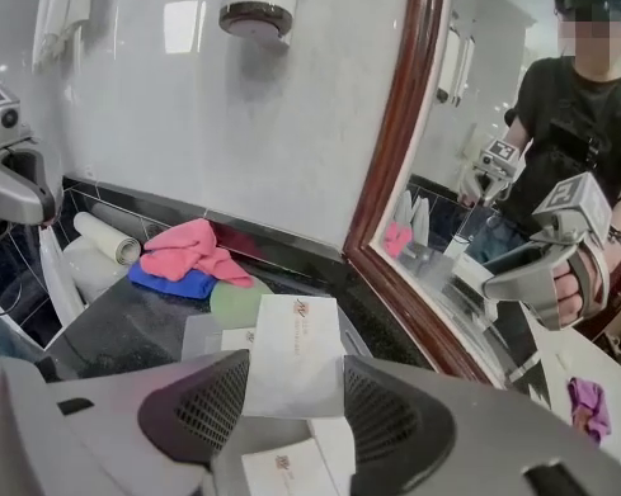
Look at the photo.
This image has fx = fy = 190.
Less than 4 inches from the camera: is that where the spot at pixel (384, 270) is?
Nope
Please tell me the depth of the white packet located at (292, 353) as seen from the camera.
About 4.2 inches
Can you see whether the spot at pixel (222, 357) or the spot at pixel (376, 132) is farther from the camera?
The spot at pixel (376, 132)
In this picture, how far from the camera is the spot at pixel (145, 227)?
About 14.9 inches
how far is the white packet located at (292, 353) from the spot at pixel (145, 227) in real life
About 19.5 inches
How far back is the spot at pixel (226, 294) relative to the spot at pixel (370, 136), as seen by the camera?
About 4.0 inches
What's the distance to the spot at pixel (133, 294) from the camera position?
About 9.1 inches
